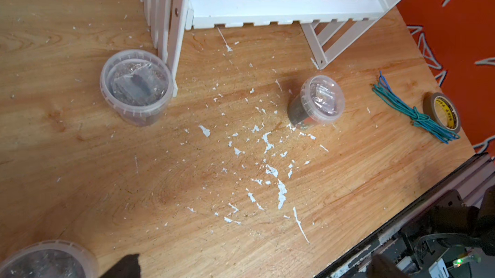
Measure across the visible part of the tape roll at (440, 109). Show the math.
True span ≈ 11.0 cm
Edge pixels: (425, 96), (460, 125)
Span in pixels = √((460 - 425)² + (125 - 96)²) = 45 px
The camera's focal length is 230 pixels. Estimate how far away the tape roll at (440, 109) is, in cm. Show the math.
Distance from the camera = focal length · true span / span in pixels = 230 · 11.0 / 45 = 56.2 cm
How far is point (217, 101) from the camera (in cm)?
34.0
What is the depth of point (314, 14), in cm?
26.1
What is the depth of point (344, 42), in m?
0.39
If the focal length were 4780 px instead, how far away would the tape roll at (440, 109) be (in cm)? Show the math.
Distance from the camera = focal length · true span / span in pixels = 4780 · 11.0 / 45 = 1168.4 cm
